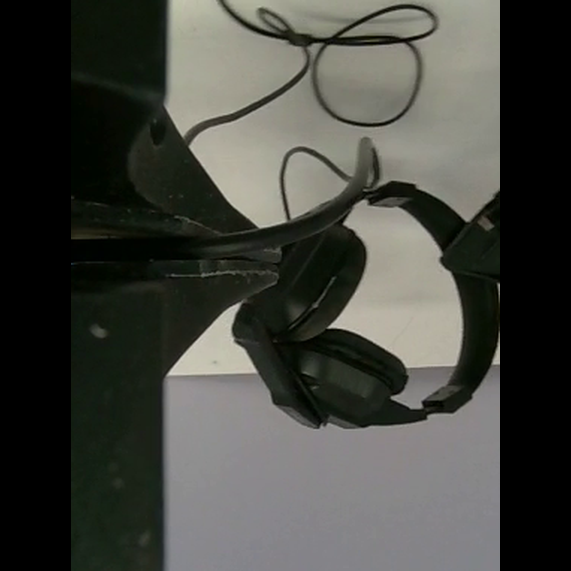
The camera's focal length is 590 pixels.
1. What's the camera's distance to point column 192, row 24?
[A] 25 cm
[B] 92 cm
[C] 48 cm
[C]
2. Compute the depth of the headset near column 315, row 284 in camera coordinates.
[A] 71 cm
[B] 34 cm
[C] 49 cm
[B]
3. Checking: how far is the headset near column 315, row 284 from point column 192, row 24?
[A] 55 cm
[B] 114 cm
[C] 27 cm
[C]
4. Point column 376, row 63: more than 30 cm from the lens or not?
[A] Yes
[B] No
[A]
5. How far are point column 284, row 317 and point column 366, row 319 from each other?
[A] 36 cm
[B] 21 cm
[A]
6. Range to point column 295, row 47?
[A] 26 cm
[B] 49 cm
[B]
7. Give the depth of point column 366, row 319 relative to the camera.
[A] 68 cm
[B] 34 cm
[A]
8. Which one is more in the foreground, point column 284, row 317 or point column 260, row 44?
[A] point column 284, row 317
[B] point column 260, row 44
[A]
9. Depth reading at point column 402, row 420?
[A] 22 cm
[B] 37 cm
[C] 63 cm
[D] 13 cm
[B]
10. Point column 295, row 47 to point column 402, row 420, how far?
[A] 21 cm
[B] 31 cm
[B]
